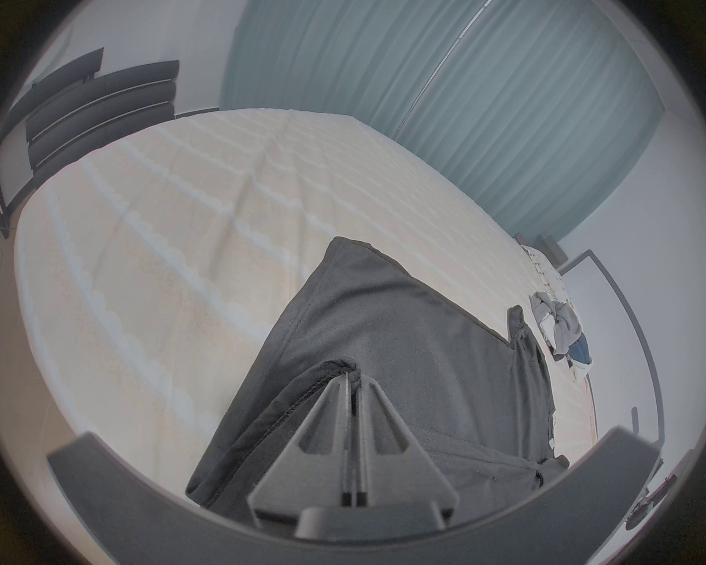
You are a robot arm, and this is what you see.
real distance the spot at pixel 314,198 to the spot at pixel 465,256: 35.1 centimeters
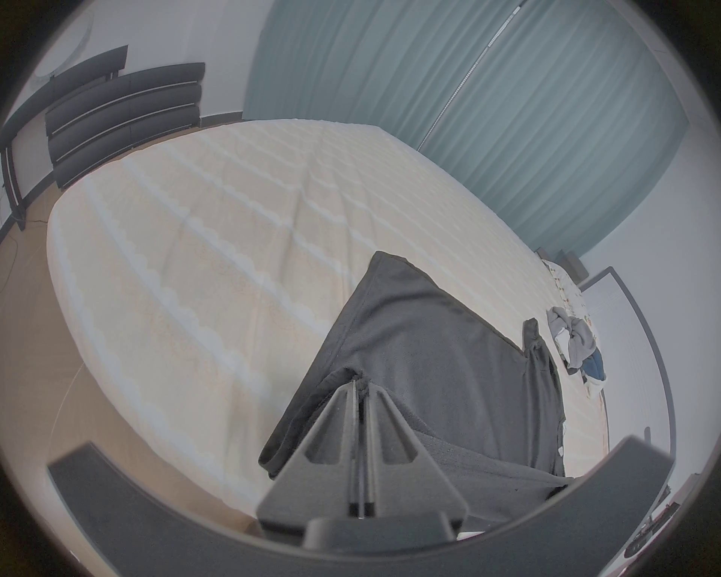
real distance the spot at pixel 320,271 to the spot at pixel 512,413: 35.4 centimeters
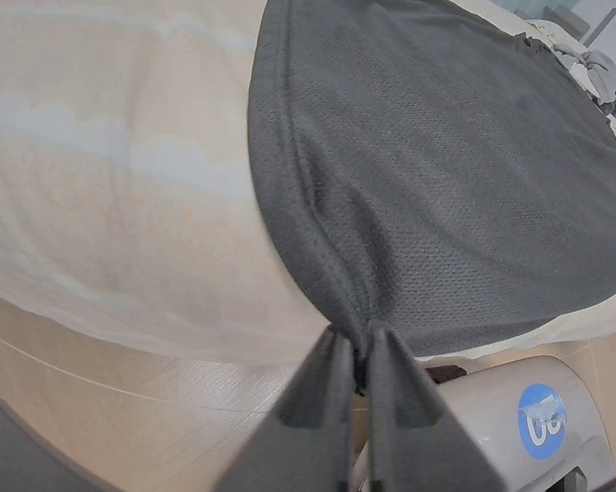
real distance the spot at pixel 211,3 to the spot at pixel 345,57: 9.1 centimeters
